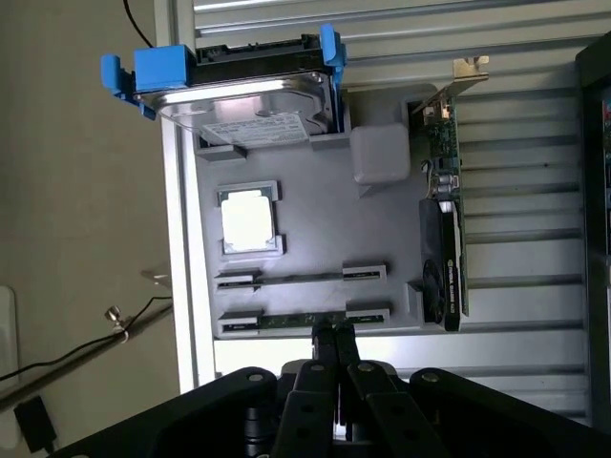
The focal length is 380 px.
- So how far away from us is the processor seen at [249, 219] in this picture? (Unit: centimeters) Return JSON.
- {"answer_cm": 31.9}
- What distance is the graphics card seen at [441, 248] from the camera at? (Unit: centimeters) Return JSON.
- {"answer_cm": 24.9}
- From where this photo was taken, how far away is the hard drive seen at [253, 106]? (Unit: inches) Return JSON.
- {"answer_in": 8.1}
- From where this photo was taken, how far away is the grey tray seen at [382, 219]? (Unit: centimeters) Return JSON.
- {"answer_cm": 32.0}
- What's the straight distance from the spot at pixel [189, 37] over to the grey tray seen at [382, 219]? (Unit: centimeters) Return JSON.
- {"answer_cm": 24.1}
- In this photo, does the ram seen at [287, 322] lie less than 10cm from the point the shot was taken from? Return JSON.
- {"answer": false}
